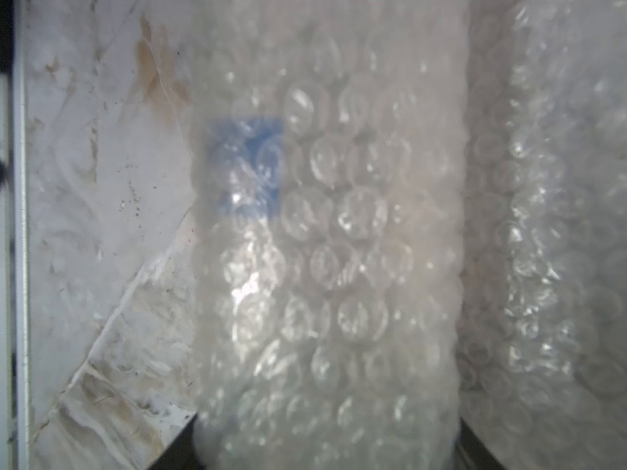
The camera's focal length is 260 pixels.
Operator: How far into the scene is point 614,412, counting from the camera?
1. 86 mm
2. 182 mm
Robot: 1
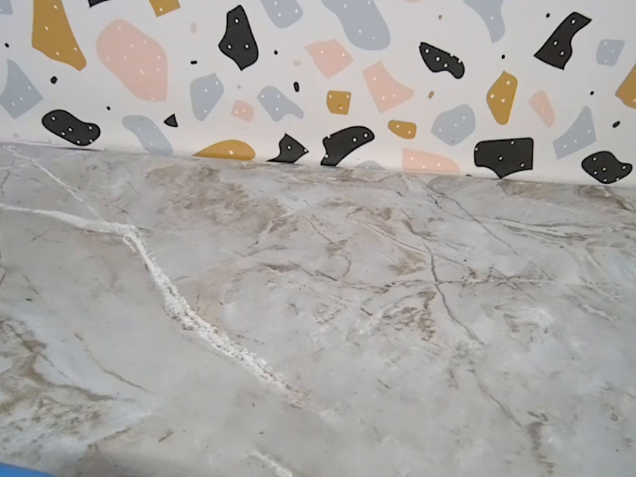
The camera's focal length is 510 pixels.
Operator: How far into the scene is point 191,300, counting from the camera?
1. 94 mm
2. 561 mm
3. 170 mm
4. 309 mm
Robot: 4
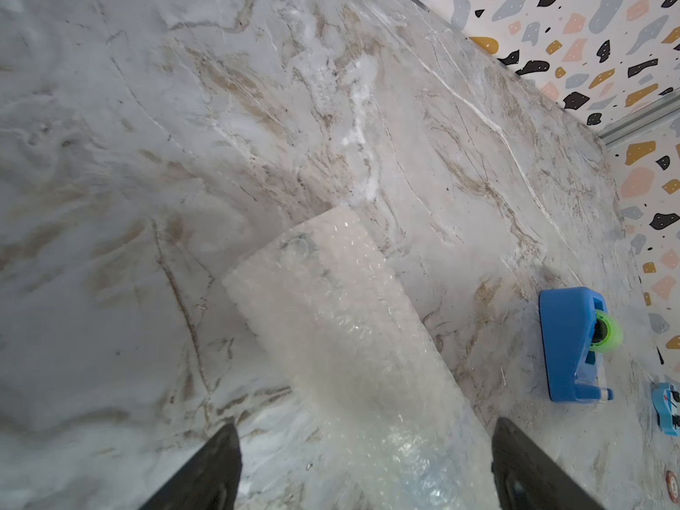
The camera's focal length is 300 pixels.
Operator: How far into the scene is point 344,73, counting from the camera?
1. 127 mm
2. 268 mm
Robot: 2
